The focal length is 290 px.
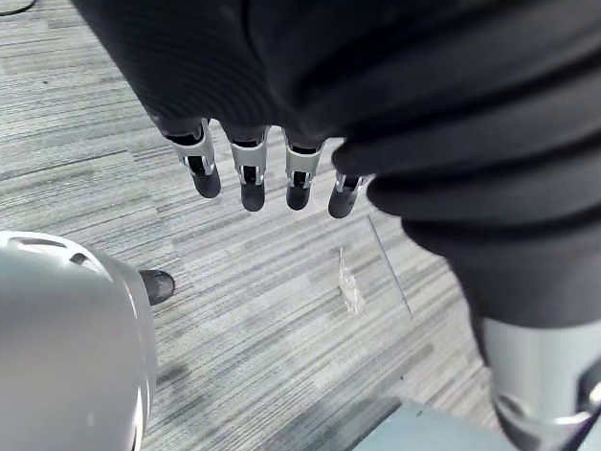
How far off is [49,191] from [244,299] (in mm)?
407

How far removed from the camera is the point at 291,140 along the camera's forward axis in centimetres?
12.3

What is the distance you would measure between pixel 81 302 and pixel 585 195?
27.1 cm

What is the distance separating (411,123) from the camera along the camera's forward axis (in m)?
0.064

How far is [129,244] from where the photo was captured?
565mm

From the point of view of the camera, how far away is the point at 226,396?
0.577 m

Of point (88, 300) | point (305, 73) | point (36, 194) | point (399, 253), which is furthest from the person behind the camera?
point (399, 253)

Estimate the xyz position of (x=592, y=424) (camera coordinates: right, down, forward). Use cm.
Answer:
(10.0, 6.8, 9.1)

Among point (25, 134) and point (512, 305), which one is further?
point (25, 134)

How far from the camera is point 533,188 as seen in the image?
58 mm

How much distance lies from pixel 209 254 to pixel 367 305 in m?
0.430

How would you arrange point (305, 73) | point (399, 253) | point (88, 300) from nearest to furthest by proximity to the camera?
point (305, 73)
point (88, 300)
point (399, 253)

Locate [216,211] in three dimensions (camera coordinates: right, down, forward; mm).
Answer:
(-186, -32, 650)

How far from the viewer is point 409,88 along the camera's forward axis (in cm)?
5.8

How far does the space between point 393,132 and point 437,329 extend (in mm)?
949

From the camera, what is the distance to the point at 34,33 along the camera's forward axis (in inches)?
22.66

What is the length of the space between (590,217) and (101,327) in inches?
10.44

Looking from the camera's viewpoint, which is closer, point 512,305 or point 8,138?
point 512,305

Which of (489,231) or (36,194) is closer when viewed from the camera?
(489,231)

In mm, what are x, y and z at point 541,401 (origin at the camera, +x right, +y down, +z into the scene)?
(76, 56, 87)

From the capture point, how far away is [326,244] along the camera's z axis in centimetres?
75.4

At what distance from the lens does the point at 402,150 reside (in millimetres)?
68
